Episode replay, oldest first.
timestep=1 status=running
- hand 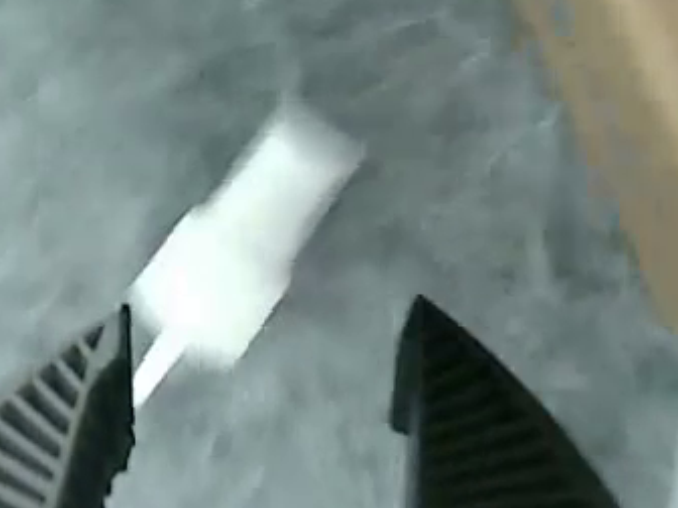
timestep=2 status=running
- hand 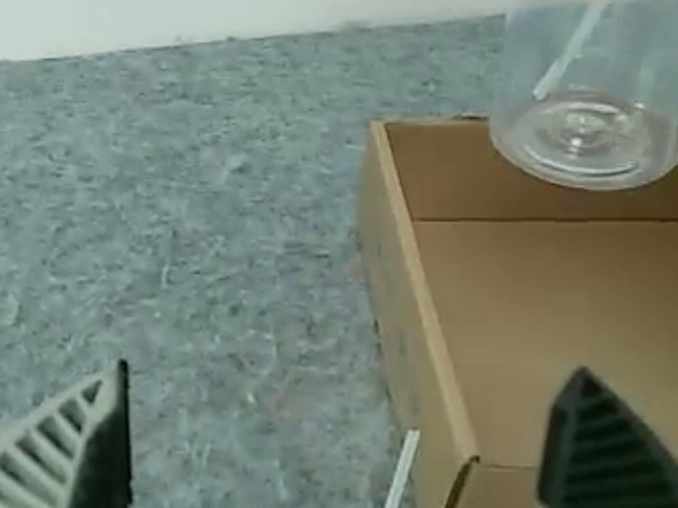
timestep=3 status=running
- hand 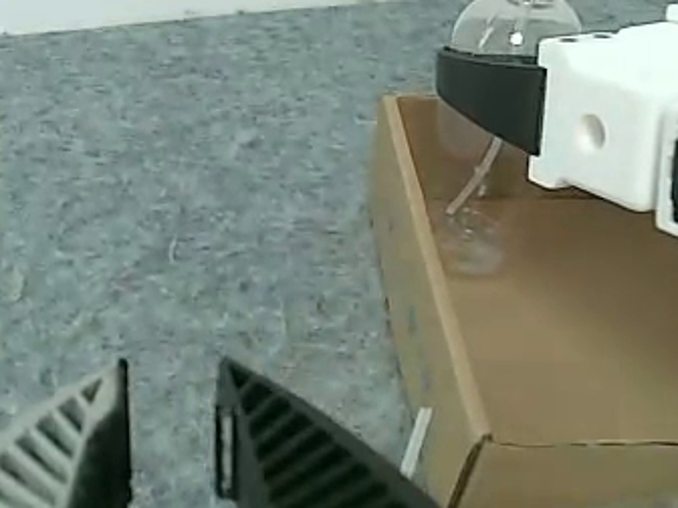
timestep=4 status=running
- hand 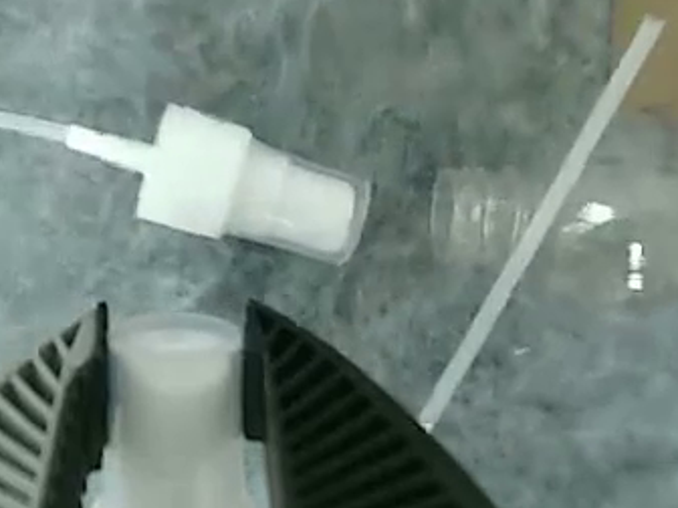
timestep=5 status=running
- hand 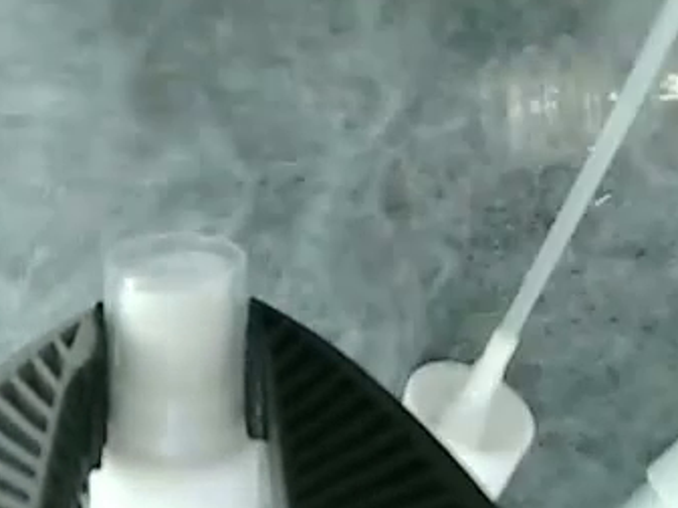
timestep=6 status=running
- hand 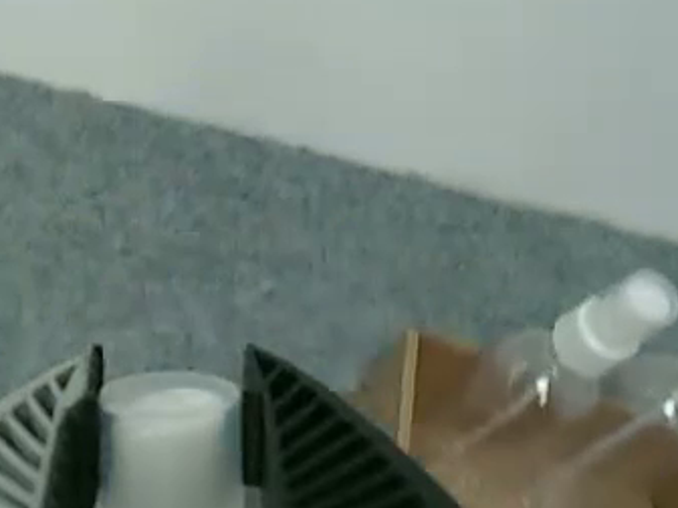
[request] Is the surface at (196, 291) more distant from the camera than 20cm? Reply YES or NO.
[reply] YES
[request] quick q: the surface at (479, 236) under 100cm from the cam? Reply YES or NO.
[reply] YES
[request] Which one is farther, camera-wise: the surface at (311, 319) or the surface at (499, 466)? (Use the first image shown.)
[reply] the surface at (311, 319)
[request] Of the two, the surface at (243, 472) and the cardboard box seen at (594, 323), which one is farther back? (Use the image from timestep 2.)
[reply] the cardboard box seen at (594, 323)
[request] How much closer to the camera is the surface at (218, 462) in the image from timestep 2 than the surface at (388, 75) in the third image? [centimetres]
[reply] 19.3cm
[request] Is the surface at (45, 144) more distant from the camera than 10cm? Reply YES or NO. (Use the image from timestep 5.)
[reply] YES
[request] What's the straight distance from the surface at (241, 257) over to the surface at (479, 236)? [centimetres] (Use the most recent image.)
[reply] 17.3cm
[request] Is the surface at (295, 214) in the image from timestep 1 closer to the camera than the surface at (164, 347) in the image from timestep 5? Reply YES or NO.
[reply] NO
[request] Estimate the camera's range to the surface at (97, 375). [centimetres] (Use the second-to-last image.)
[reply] 12.1cm
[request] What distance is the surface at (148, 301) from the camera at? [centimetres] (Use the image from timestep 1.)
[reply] 17.5cm
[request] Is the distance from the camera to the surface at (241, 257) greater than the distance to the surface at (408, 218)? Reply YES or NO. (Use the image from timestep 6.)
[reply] NO
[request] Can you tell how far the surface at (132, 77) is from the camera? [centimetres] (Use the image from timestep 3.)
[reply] 49.6cm
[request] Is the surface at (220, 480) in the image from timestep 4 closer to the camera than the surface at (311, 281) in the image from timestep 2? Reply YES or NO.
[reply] YES
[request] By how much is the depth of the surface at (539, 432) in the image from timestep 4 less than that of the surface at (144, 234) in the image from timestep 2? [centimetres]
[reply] 23.6cm
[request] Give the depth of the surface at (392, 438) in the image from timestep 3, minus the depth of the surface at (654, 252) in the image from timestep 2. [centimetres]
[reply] -10.3cm
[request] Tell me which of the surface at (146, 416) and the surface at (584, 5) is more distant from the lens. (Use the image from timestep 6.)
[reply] the surface at (584, 5)
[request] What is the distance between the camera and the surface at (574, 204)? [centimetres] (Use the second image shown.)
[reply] 44.5cm
